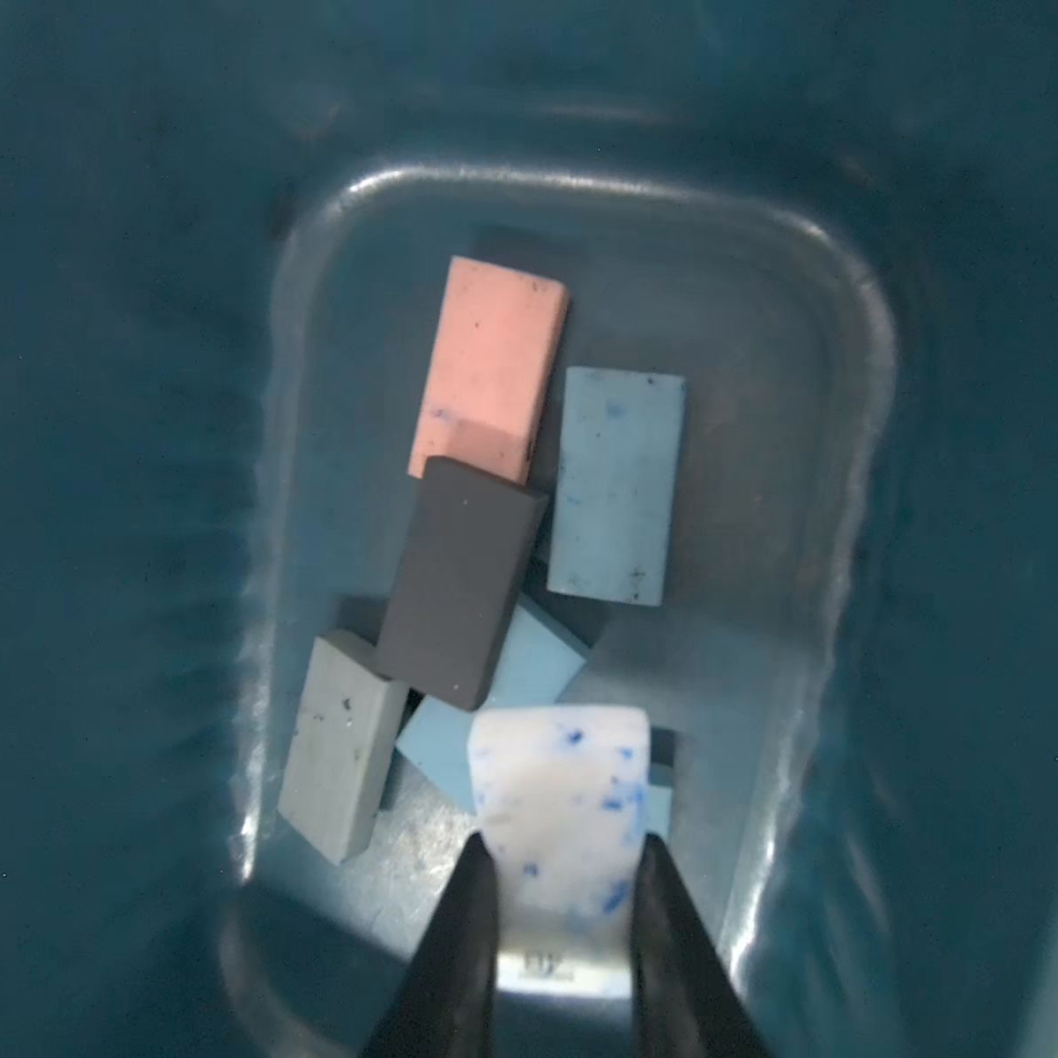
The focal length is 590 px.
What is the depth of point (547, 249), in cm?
13.0
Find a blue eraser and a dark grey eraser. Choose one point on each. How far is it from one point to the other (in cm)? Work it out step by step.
Blue eraser: at (623, 409), depth ≈ 12.3 cm
Dark grey eraser: at (477, 516), depth ≈ 12.1 cm
Difference across the image ≈ 3.6 cm
Depth difference = 12.3 - 12.1 = 0.2 cm
Total distance = √(difference across the image² + depth difference²) = √(3.6² + 0.2²) = 3.6 cm
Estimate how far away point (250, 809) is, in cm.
15.8
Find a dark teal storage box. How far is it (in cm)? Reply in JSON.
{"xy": [918, 218], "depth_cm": 9.7}
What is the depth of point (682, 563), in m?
0.133
